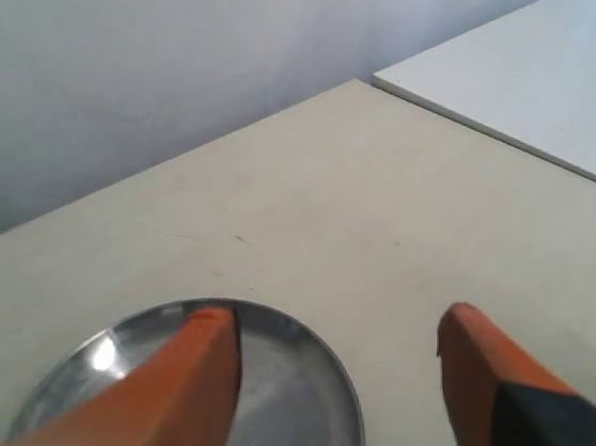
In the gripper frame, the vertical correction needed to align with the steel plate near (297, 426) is 24 centimeters down.
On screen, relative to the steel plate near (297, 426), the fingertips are higher.
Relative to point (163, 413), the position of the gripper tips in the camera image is higher.
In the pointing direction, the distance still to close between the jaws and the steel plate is 23 centimeters.
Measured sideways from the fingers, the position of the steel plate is 4 centimeters left.
